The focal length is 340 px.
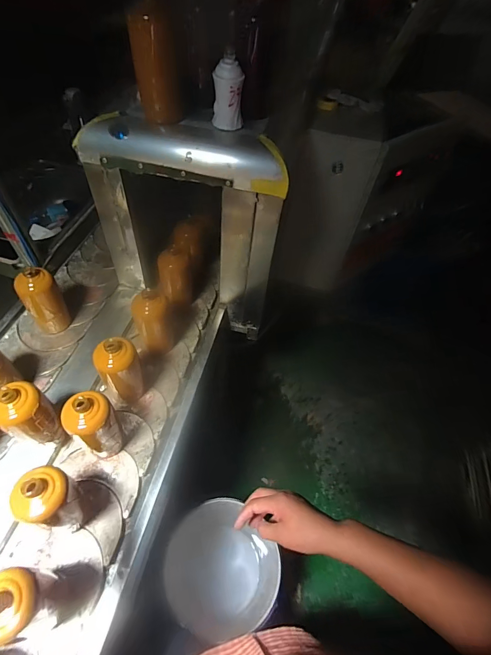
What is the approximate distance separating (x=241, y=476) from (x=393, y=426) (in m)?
0.746

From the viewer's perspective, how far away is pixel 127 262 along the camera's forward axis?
91.0 centimetres

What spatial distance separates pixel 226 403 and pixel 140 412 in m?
0.838

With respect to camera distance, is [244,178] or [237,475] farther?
[237,475]

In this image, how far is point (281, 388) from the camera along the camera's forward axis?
1583 millimetres

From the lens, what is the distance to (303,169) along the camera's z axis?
912 mm

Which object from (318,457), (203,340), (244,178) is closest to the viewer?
(244,178)

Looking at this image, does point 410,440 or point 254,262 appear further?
point 410,440

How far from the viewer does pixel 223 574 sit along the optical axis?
44.65 inches

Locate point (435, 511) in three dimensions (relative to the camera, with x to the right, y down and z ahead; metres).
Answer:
(0.855, 0.825, 1.543)

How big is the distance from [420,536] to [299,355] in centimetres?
99.6

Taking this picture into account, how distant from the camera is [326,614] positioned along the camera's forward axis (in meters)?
1.112

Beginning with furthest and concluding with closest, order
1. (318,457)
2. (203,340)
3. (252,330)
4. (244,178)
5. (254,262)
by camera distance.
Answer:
(318,457)
(252,330)
(203,340)
(254,262)
(244,178)

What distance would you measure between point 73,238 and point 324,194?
0.805m

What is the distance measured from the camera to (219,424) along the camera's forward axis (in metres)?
1.587

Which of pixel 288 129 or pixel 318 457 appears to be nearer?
pixel 288 129

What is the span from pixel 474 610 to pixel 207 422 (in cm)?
129.5

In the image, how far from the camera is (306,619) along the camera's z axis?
43.75 inches

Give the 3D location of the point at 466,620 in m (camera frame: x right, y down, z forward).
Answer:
(0.229, 0.302, 0.354)

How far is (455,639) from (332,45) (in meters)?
1.605

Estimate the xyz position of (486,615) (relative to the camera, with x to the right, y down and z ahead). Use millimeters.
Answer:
(243, 290, 345)

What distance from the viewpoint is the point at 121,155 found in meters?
0.670

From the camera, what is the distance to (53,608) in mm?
554
